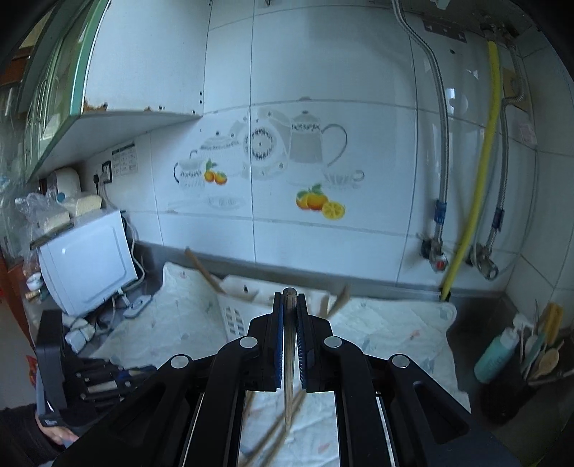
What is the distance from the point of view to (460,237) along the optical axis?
13.86 inches

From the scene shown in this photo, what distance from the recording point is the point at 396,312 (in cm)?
42.1

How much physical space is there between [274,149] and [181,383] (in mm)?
430

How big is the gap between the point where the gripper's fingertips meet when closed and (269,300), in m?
0.289

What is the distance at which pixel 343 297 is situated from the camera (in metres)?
0.270

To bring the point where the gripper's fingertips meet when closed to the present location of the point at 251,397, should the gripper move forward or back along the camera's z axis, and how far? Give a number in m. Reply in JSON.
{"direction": "forward", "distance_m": 0.181}

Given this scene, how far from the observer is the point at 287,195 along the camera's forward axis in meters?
0.445

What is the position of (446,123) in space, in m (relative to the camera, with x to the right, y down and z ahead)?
(0.265, -0.200, 0.253)

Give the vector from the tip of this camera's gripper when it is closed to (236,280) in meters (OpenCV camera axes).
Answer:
(-0.096, 0.033, 0.285)

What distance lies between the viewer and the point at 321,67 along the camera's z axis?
1.050 ft

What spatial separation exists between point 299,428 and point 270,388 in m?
0.303

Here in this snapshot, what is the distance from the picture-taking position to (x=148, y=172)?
540mm

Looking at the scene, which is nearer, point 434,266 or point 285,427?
point 285,427

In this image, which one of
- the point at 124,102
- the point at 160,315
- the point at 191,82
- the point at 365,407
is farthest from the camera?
the point at 160,315

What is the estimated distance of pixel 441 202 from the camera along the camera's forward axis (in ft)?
1.042

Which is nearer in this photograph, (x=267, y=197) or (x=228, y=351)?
(x=228, y=351)

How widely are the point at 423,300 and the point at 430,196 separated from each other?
0.220 m

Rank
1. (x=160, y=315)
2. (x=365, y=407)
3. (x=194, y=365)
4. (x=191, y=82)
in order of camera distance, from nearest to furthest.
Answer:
(x=365, y=407) < (x=194, y=365) < (x=191, y=82) < (x=160, y=315)

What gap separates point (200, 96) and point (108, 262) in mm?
534

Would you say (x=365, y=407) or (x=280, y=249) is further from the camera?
(x=280, y=249)

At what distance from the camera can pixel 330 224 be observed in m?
0.441

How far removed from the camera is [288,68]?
13.28 inches

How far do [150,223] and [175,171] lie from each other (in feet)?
0.724

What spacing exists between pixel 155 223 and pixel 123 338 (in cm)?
36.4

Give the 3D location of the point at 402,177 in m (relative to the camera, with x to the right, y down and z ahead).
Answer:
(0.218, -0.124, 0.359)

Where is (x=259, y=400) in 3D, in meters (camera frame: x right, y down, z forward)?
(-0.046, 0.265, 0.306)

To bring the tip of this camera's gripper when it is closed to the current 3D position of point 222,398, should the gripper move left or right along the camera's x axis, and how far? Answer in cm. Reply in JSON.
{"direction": "left", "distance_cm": 1.9}
